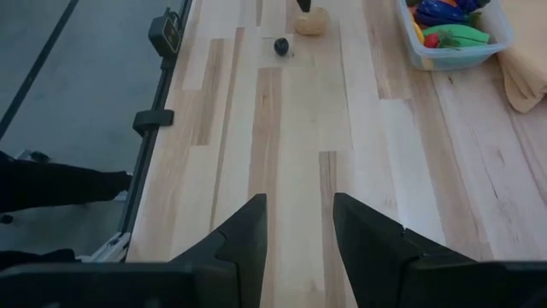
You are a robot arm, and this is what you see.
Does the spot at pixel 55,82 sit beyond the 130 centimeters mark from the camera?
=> Yes
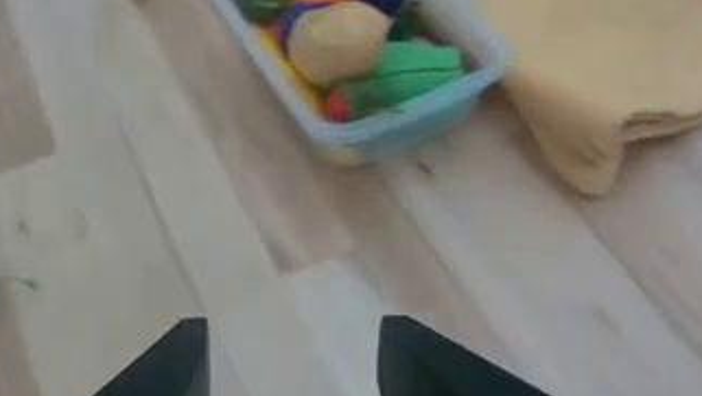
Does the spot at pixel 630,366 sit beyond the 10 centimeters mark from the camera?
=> Yes
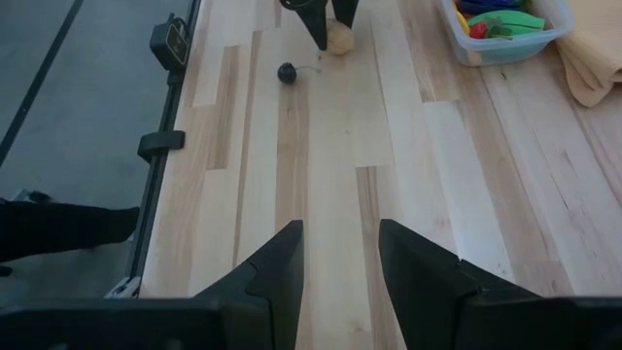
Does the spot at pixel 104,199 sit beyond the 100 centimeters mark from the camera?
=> Yes
